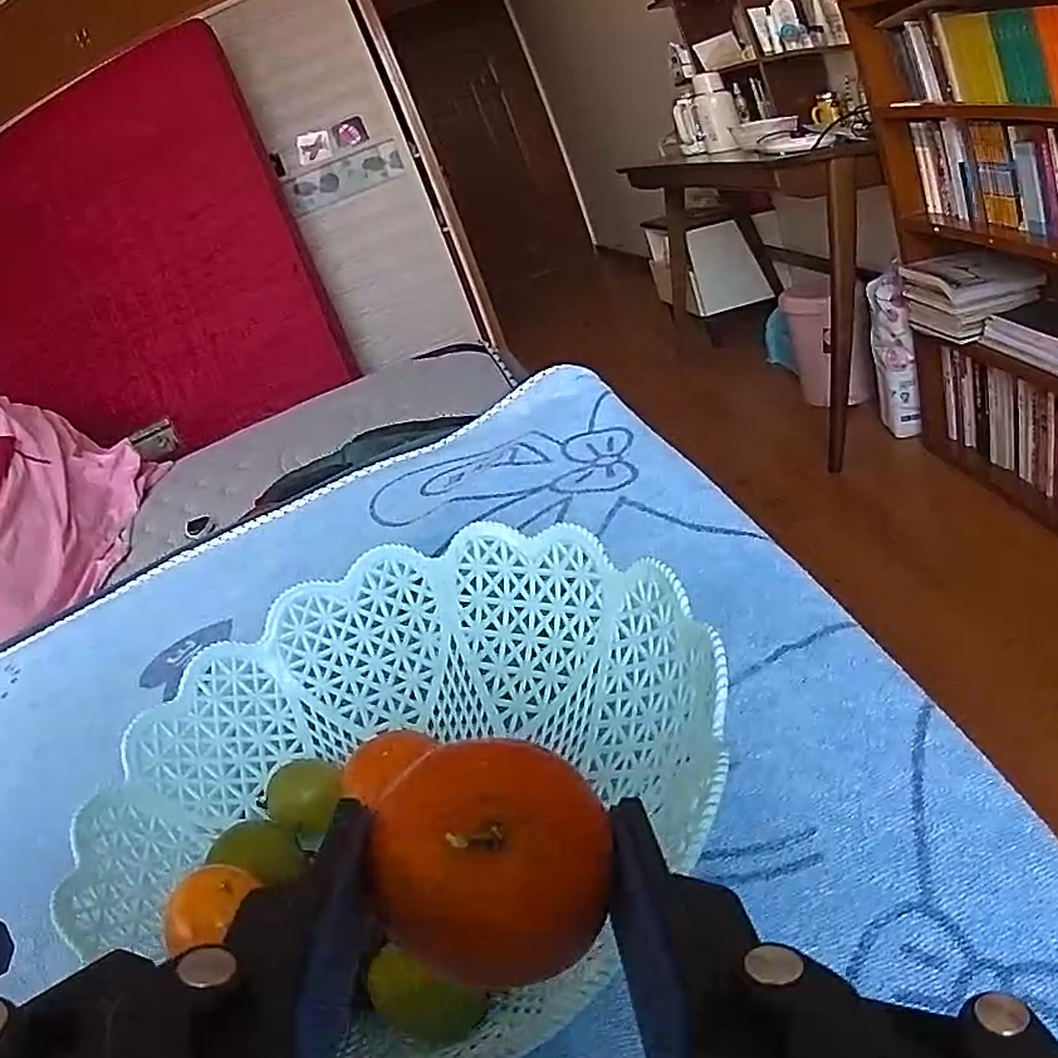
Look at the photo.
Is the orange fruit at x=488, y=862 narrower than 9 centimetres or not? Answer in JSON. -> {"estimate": true}
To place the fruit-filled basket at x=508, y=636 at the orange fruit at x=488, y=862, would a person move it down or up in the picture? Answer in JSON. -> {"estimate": "down"}
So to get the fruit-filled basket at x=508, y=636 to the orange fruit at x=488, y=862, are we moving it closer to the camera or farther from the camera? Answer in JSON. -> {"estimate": "closer"}
